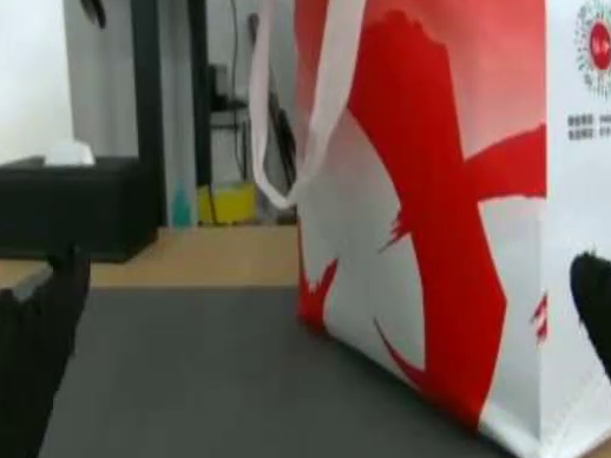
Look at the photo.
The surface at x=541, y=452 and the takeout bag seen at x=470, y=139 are 5.9in apart.
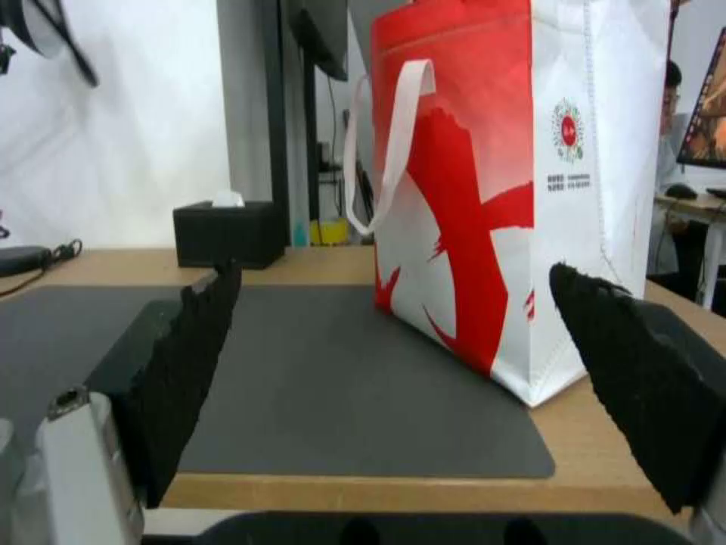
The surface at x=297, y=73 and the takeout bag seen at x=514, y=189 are 40.0in apart.
